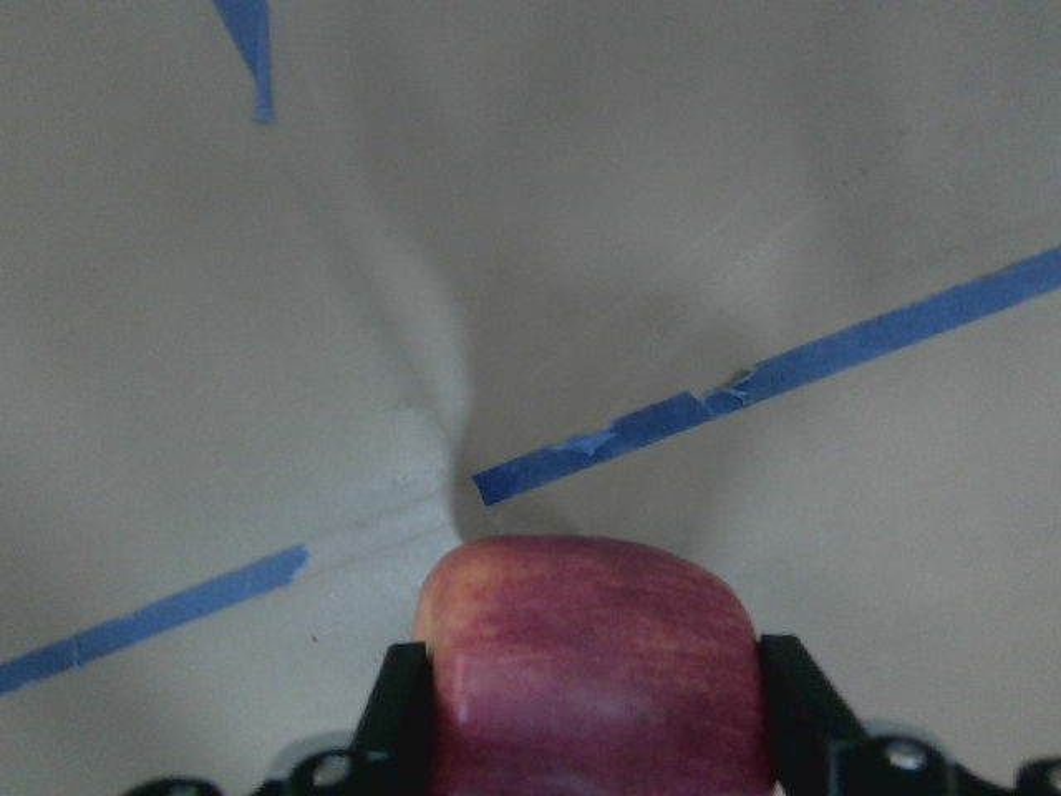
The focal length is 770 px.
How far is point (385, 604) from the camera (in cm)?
21.6
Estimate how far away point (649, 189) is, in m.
0.168
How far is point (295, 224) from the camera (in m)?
0.173
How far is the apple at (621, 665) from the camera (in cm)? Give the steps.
Actual size ≈ 6.3 cm
Opposite edges: (433, 665), (758, 665)
Apparent size = 758 - 433 = 325 px
Depth = focal length * actual size / apparent size = 770 * 6.3 / 325 = 14.9 cm
